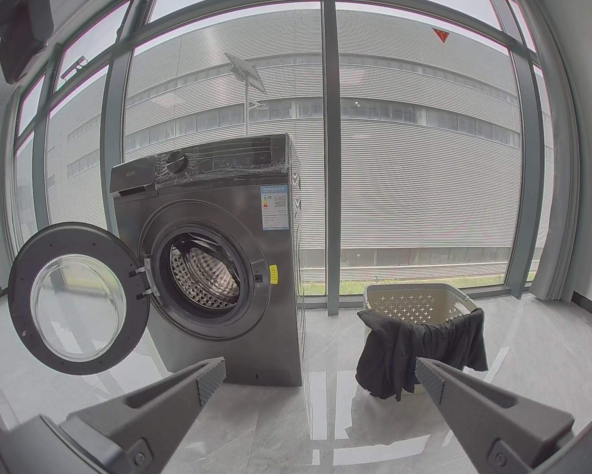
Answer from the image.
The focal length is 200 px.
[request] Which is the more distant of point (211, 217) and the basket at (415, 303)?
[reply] That's the basket at (415, 303).
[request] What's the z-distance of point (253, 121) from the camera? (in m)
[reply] I'd say 1.070 m.
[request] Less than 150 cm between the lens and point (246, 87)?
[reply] yes
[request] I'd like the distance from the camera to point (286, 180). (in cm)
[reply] The camera is 48.4 cm from point (286, 180).
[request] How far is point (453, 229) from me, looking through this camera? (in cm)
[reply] It's roughly 108.7 cm from the lens.
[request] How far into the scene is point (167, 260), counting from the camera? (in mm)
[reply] 617 mm or so.
